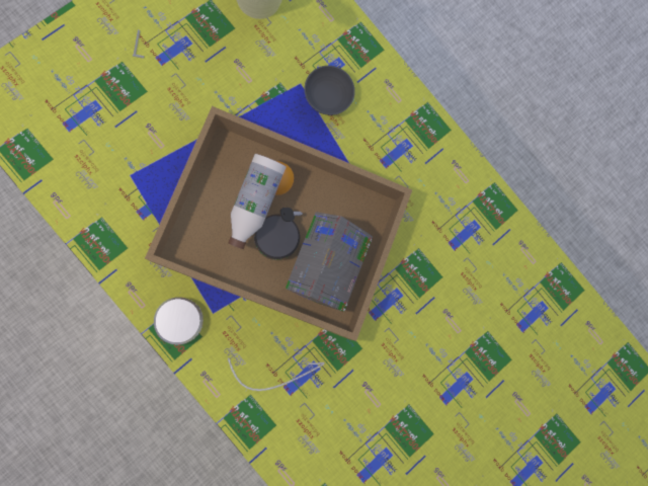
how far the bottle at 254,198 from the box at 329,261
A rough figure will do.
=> approximately 17 cm
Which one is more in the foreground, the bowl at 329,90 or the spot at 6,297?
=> the bowl at 329,90
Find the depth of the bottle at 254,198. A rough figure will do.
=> approximately 104 cm
